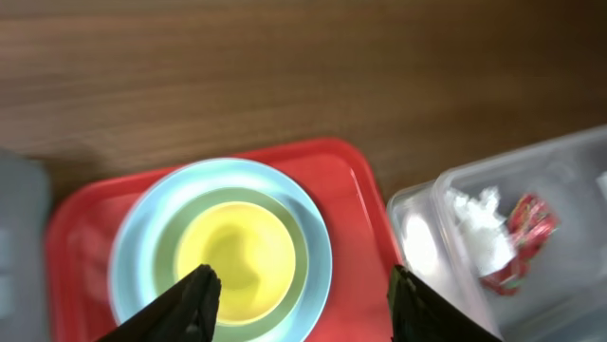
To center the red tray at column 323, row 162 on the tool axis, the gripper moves 2.2 centimetres to the right and 6.7 centimetres down.
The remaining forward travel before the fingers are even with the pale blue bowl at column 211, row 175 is 18.3 centimetres.
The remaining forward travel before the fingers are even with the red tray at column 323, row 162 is 23.5 centimetres.
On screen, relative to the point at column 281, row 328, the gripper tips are higher.
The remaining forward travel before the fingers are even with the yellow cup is 15.5 centimetres.
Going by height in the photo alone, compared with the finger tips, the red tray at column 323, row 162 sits higher.
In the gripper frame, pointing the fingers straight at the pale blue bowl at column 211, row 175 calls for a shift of 8.4 centimetres to the left and 5.6 centimetres down.
